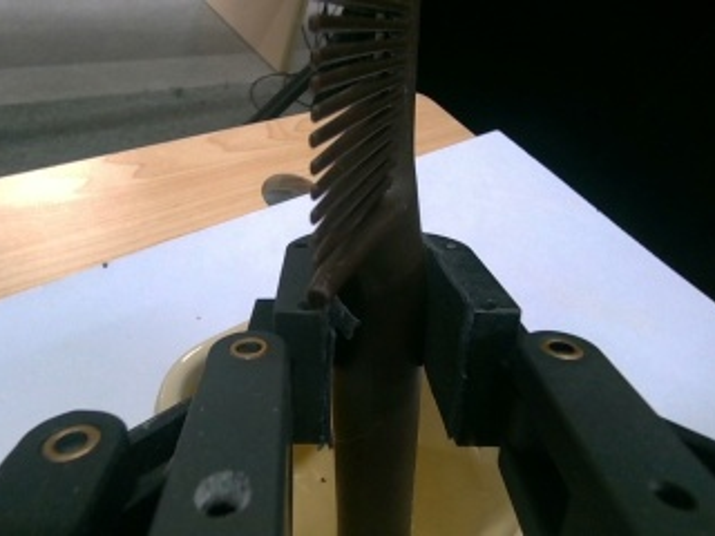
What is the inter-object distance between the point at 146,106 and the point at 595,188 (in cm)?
126.0

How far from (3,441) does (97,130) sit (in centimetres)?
135.5

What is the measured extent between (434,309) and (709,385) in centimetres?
34.9

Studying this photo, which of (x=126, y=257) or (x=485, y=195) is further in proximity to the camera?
(x=485, y=195)

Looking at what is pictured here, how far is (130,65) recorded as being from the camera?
154.3 centimetres

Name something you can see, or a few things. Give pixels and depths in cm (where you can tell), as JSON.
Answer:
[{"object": "cream cup", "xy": [184, 374], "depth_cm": 21.5}, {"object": "dark brown comb", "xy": [374, 132]}]

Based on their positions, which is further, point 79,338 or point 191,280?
point 191,280

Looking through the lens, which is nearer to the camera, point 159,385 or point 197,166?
point 159,385

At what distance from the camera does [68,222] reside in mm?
276

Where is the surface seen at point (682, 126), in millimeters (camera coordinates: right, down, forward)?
(477, -209, 743)

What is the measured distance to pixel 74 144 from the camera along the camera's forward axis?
4.097 ft

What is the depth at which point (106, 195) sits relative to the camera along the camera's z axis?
29.9 centimetres

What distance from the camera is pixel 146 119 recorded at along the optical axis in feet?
4.624

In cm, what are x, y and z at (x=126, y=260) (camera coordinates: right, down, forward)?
(-12.3, -0.4, 24.9)

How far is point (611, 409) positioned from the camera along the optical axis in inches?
2.47

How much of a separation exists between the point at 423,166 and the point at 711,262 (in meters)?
0.591

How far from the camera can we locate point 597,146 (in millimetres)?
834

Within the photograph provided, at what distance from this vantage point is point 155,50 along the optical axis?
1.649 meters
